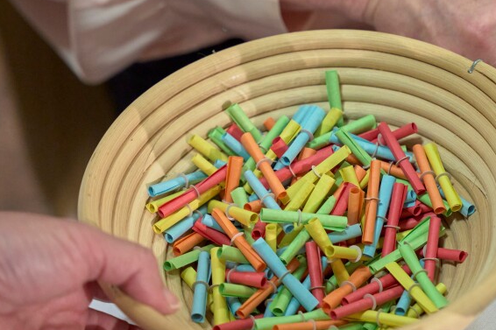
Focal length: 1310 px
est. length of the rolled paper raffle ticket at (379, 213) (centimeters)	4
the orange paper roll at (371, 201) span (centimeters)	4
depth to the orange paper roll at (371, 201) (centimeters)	61
